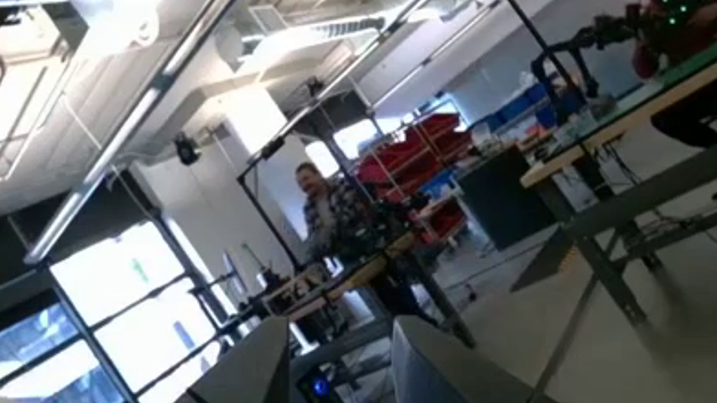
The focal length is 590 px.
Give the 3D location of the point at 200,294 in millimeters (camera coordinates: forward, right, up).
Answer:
(5261, -1436, -833)

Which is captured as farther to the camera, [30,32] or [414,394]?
[30,32]

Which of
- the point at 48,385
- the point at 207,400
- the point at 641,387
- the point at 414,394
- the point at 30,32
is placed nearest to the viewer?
the point at 207,400

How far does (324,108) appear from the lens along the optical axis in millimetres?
5463

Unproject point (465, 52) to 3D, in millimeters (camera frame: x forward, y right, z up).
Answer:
(5453, 914, 1290)

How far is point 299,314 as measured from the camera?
12.307ft

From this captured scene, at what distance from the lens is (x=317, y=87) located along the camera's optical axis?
18.494ft

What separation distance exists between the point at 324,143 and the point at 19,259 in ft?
9.27

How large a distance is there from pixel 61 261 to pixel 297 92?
2.62 m

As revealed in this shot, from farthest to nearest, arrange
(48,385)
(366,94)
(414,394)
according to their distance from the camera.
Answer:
(366,94), (48,385), (414,394)

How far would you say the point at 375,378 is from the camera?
13.303 ft

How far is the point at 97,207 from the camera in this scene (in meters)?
5.31

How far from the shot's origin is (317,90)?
5.61 metres

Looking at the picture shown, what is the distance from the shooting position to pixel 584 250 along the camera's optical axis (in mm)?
2743

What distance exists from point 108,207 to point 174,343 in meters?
1.39

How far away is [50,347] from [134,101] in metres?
2.25

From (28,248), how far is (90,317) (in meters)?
0.81

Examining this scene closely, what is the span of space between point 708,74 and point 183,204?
163.67 inches

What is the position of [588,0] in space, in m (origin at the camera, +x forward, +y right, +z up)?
(4.912, 1.746, 1.529)

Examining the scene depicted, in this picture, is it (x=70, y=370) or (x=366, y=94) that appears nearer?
(x=70, y=370)

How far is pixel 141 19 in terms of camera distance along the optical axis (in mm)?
3267

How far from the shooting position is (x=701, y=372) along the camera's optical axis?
214.2 centimetres

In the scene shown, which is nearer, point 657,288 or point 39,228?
point 657,288
